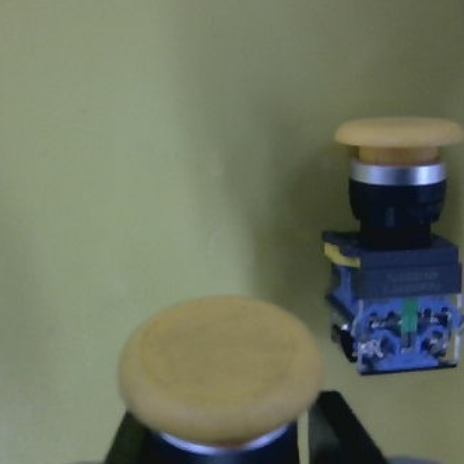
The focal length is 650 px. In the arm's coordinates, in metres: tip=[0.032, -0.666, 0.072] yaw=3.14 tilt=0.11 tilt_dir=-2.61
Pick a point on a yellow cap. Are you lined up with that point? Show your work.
Yellow cap: pixel (221, 369)
Going straight down, the gripper lands at: (233, 428)
Gap right in the picture ≈ -0.008 m
Gap up in the picture ≈ 0.026 m
Picture right, in the arm's axes = (cos(yaw), sin(yaw)) = (cos(3.14), sin(3.14)) = (-1.000, 0.002)
Picture up, in the arm's axes = (-sin(yaw), cos(yaw)) = (-0.002, -1.000)
Move = gap right × picture right + gap up × picture up = -0.008 × (-1.000, 0.002) + 0.026 × (-0.002, -1.000) = (0.008, -0.026) m
Target = tip + move = (0.032, -0.666) + (0.008, -0.026) = (0.040, -0.692) m
Length of the move = √(0.008² + (-0.026)²) = 0.027 m
Lined up (within 0.02 m)? 0.027 ≥ 0.02, so no
